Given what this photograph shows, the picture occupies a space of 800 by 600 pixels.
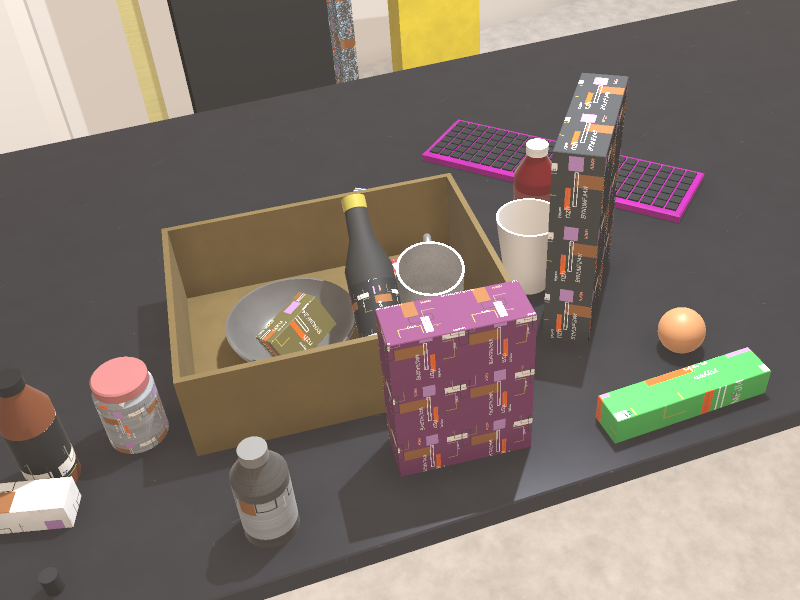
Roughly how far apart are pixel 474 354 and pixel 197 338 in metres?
0.450

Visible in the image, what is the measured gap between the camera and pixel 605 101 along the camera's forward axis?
1030 millimetres

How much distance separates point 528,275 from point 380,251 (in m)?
0.219

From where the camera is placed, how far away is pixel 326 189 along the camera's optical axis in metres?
1.434

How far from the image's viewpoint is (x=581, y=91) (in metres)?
1.052

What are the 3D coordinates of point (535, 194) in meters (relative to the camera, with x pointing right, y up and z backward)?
(0.187, 0.145, -1.211)

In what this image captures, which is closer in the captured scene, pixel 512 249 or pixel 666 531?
pixel 512 249

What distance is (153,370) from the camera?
1.133 m

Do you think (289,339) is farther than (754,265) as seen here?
No

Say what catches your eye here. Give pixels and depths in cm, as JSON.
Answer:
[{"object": "bottle", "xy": [264, 494], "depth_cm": 86.1}, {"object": "box", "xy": [681, 394], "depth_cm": 99.2}]

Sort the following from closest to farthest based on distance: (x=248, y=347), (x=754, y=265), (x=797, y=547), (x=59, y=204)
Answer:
(x=248, y=347), (x=754, y=265), (x=59, y=204), (x=797, y=547)

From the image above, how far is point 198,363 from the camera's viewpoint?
1.133m

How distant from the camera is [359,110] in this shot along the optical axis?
64.28 inches

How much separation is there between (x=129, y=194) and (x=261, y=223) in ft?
1.261

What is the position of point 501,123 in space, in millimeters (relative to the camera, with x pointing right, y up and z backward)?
(180, 314, -1561)

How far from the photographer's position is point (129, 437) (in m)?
1.001

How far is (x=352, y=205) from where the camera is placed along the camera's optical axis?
1094 mm

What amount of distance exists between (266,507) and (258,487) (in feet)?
0.089
